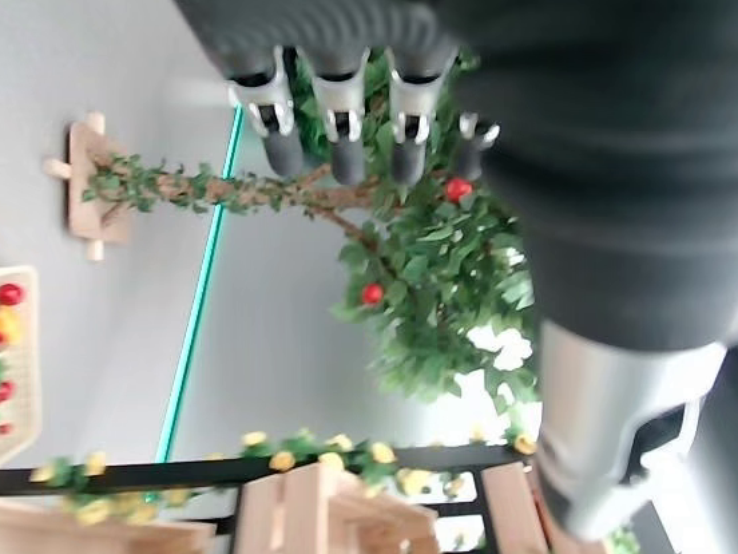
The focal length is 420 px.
Distance of pixel 324,102 from the lens?
Answer:
0.158 meters
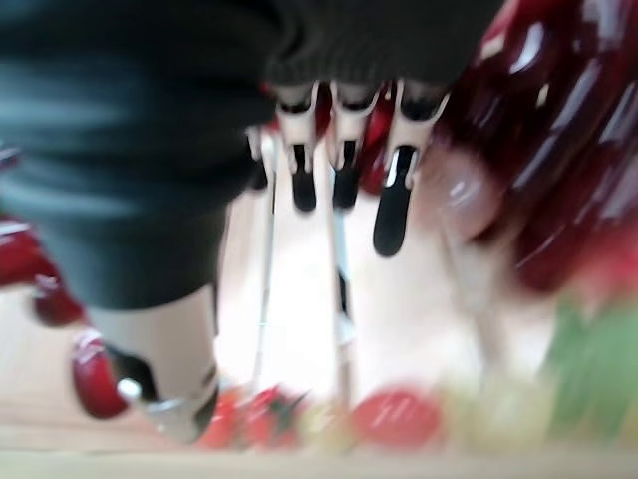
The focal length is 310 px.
Distance of pixel 428,401 from the lens?
Answer:
0.179 meters
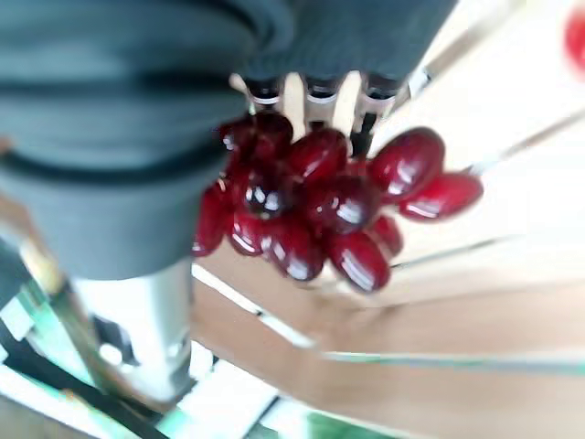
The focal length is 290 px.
Distance of pixel 547,22 from the lens?
Answer:
0.137 meters
